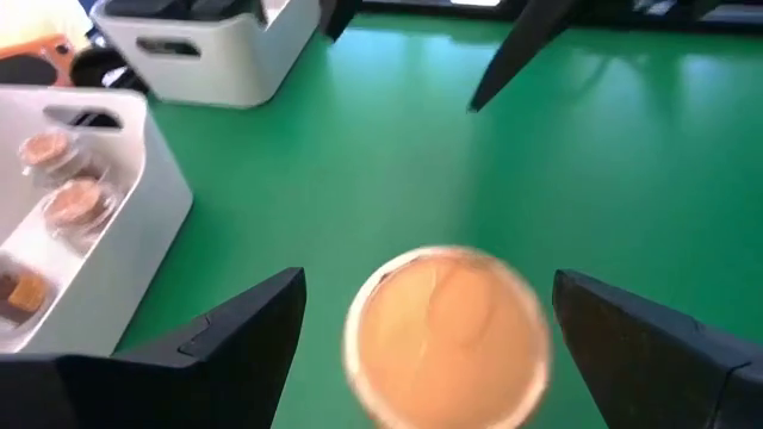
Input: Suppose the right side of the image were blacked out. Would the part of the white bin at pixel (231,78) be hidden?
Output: No.
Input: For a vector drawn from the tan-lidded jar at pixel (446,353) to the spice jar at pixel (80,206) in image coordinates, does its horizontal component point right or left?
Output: Left.
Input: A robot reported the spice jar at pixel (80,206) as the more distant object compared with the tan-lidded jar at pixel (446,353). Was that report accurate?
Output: Yes.
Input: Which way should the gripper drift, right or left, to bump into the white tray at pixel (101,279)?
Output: Left.
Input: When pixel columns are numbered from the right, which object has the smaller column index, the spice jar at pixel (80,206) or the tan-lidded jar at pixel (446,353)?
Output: The tan-lidded jar.
